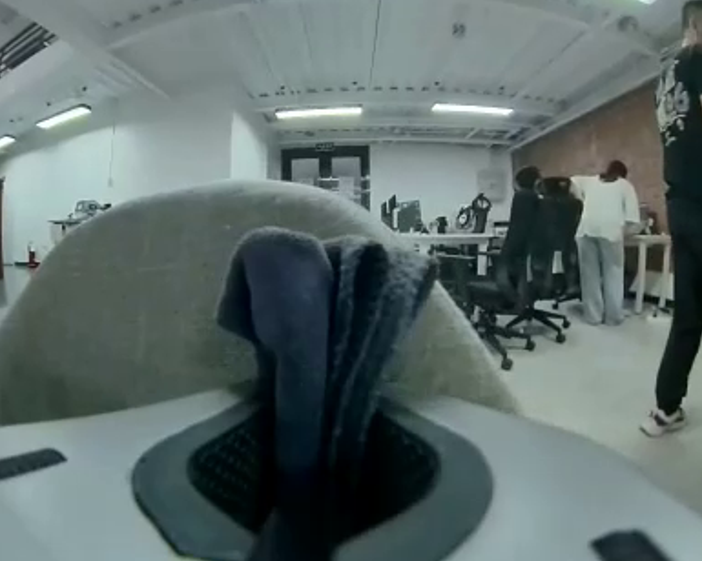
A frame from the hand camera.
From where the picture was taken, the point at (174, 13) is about 1.42m away.
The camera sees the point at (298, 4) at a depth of 1.72m.
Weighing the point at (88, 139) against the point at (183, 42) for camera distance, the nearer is the point at (183, 42).
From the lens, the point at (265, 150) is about 4.13m away.
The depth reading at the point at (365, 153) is 4.59m.
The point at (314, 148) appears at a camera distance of 4.50m.
